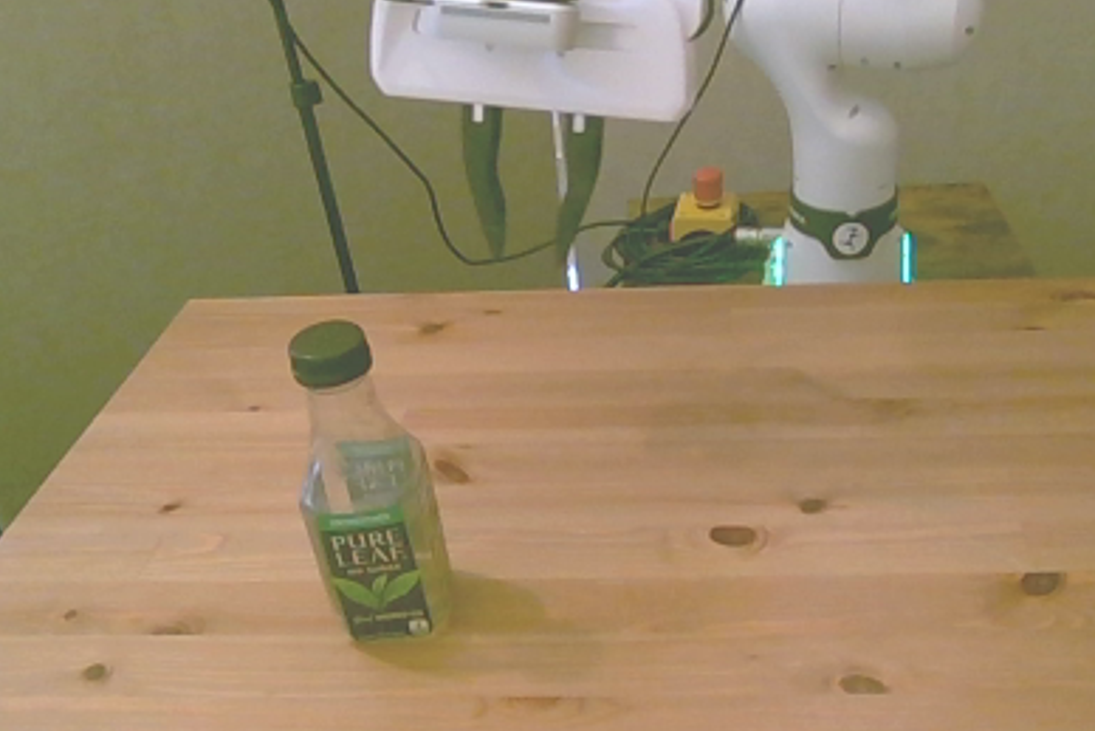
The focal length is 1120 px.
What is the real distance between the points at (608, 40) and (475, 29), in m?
0.08
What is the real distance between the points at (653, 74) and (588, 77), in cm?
4.0
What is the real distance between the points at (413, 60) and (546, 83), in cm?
8.5
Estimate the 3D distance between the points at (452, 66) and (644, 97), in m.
0.12
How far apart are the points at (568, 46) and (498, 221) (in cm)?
13.0
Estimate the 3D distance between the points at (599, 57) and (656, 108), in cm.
4.4
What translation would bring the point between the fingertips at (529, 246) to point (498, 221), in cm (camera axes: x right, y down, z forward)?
-2.1, -1.7, 0.4
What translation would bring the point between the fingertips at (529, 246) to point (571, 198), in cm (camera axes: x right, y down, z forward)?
3.0, -2.7, -2.8
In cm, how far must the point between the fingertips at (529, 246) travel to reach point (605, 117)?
10.2
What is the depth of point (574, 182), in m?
0.70
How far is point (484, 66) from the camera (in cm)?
67.8
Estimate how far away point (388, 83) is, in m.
0.69
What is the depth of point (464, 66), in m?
0.68
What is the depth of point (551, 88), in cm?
67.5
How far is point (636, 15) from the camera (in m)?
0.65
